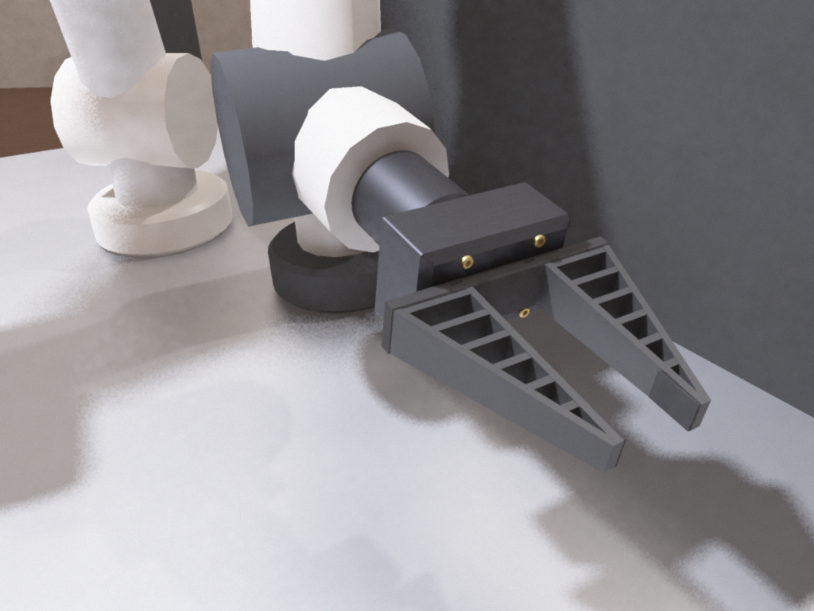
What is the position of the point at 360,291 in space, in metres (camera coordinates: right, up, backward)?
(-0.033, 0.010, -0.549)

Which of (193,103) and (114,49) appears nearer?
(114,49)

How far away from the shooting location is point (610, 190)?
50.9 centimetres

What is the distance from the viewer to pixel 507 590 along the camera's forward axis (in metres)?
0.344

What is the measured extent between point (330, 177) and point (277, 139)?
0.127 ft

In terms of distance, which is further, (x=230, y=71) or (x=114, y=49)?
(x=114, y=49)

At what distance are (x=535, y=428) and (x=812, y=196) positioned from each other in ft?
0.764

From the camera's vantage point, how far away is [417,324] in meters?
0.266

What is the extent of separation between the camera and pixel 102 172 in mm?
846

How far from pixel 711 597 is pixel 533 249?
17.1 cm

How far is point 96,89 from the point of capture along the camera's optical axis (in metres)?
0.606

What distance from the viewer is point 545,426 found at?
24.8cm

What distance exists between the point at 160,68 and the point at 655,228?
0.390m

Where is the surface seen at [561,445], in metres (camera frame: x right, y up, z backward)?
(0.049, -0.044, -0.247)

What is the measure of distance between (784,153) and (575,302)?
18.2 cm

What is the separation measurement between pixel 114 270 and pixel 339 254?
0.680ft

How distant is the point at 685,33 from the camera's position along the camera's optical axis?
0.423 metres

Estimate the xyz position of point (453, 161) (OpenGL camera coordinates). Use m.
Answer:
(0.039, 0.119, -0.652)

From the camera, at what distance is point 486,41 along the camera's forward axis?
0.567 m

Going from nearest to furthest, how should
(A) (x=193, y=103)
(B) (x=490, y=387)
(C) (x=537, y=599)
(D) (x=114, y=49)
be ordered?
1. (B) (x=490, y=387)
2. (C) (x=537, y=599)
3. (D) (x=114, y=49)
4. (A) (x=193, y=103)

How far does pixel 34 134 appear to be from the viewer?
11.700 ft

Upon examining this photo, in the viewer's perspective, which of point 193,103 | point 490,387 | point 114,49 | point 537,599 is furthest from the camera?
point 193,103

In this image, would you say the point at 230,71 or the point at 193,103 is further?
the point at 193,103
